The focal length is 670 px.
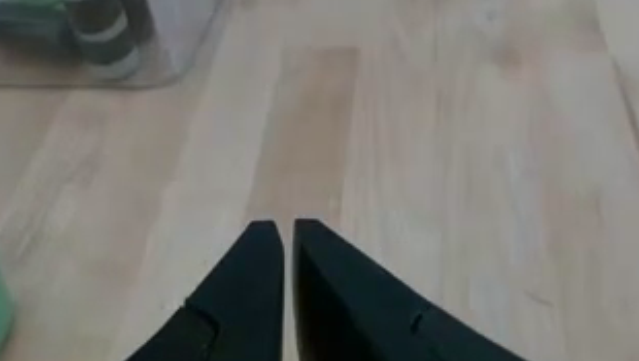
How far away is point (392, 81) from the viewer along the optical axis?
15.48 inches

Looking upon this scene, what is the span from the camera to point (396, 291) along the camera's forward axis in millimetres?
82

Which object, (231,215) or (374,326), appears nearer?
(374,326)

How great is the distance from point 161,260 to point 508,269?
0.513 feet

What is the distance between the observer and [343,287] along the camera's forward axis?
82mm

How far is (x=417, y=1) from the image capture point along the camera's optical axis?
447 mm

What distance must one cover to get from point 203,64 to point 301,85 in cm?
7.1

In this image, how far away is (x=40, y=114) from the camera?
408 mm

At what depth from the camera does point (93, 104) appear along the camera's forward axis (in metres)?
0.408

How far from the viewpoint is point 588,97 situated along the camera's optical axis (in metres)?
0.369

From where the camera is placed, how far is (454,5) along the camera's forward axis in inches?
17.26

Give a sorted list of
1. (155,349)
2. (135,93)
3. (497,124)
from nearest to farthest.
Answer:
(155,349)
(497,124)
(135,93)

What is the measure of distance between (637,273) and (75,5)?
1.036ft

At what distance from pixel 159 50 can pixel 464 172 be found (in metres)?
0.191

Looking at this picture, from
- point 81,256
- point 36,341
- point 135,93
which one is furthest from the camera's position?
point 135,93

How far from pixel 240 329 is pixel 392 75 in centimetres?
34.1

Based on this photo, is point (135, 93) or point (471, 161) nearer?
point (471, 161)

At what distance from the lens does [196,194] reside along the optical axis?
1.139 feet

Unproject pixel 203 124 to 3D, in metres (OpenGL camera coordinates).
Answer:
(-0.069, 0.032, -0.384)

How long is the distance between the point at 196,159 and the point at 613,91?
222 mm

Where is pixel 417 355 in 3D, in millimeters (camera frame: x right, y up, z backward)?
(9, -17, -67)

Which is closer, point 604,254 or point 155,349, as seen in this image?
point 155,349

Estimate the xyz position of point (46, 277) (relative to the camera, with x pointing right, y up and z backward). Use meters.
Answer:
(-0.135, -0.048, -0.319)
